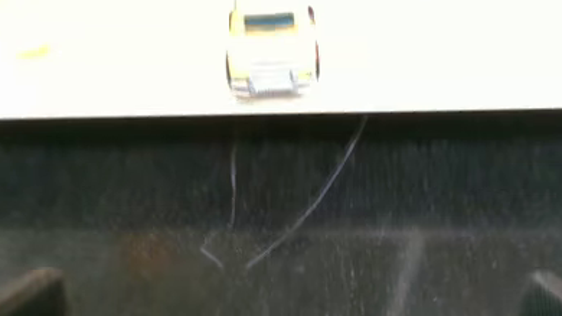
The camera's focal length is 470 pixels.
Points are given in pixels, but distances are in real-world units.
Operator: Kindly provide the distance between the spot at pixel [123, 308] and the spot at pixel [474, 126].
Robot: 33.2 cm
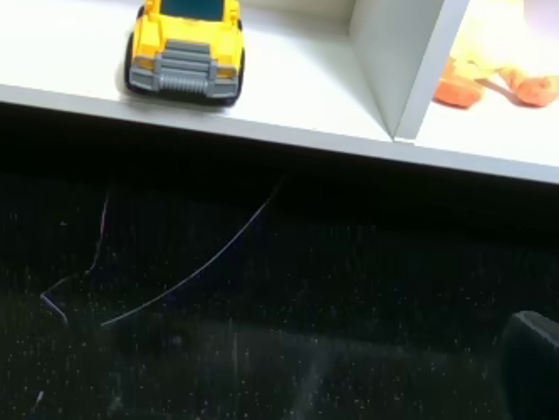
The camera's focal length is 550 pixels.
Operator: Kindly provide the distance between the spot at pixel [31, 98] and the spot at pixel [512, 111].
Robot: 29.5 cm
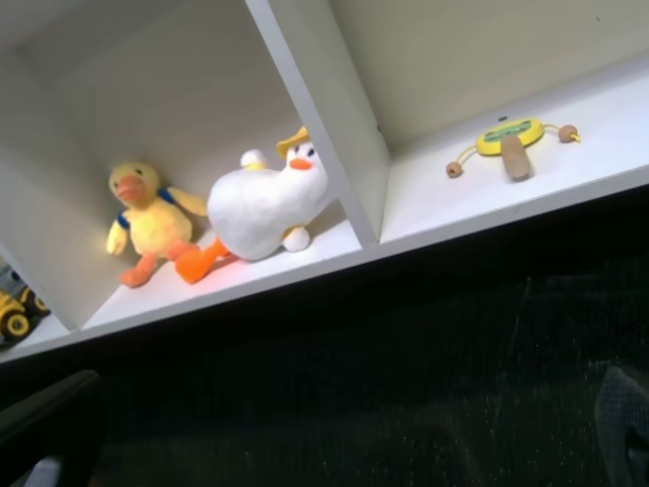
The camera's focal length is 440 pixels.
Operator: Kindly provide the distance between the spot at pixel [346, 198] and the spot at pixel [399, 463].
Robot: 17.1 cm
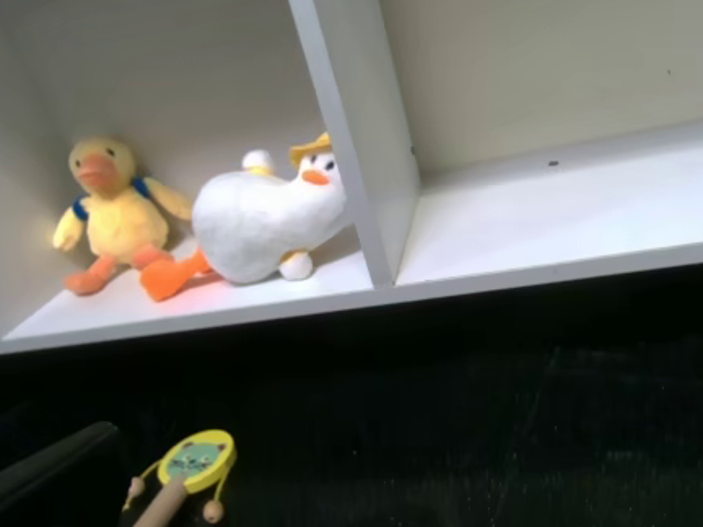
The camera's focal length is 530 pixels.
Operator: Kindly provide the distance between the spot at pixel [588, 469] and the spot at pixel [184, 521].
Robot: 23.4 cm
